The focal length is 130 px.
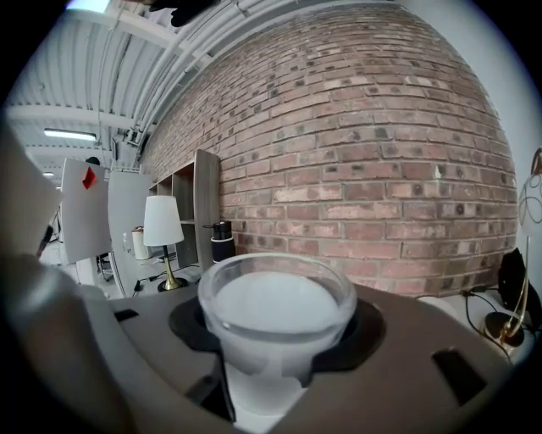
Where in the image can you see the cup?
(274, 308)

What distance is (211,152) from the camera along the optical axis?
2.112ft

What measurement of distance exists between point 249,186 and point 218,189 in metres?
0.195

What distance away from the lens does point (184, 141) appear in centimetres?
83.4

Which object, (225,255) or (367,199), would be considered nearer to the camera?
(367,199)

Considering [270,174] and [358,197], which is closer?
[358,197]

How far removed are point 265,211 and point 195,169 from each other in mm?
353

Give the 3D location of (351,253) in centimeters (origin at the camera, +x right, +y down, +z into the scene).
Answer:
(23.5, 11.6, 34.6)

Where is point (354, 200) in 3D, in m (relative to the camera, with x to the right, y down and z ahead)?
(0.236, -0.044, 0.337)

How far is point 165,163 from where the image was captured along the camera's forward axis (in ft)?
3.487

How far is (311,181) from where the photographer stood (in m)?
0.396

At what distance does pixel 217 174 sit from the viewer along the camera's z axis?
593 mm

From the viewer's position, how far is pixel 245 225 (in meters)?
0.539

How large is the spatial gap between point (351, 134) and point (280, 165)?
256 mm

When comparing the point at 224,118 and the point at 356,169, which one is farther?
the point at 224,118

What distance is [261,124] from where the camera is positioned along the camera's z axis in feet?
1.562

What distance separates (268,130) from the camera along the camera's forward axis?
1.512ft

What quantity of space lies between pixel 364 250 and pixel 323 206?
0.184m
